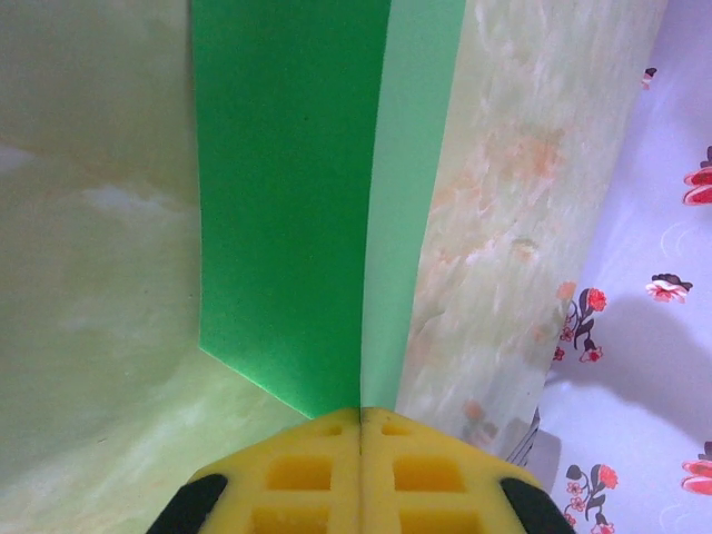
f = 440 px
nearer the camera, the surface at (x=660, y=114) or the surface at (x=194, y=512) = The surface at (x=194, y=512).
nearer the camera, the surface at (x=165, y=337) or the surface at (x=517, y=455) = The surface at (x=165, y=337).
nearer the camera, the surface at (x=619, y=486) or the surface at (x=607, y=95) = The surface at (x=607, y=95).
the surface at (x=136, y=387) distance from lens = 9.1 cm.
